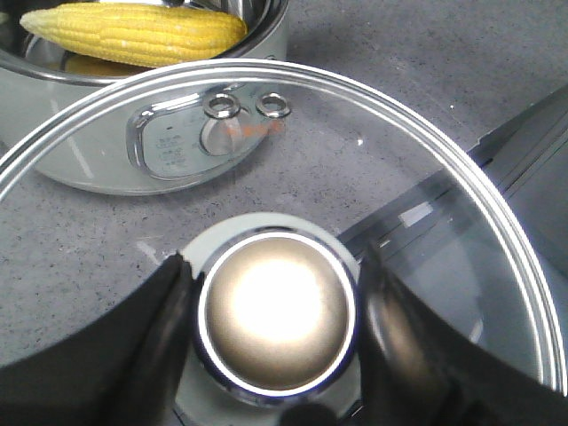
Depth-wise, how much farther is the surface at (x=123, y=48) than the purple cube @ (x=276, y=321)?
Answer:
I can't answer that: there isn't a purple cube in the photo.
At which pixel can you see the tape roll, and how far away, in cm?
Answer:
I'd need a view that shows the tape roll, and this one doesn't.
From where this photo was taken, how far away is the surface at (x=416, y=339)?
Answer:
8.4 cm
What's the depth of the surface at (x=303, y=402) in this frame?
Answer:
10.4 cm
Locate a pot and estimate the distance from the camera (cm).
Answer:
(x=106, y=151), 28.9 cm
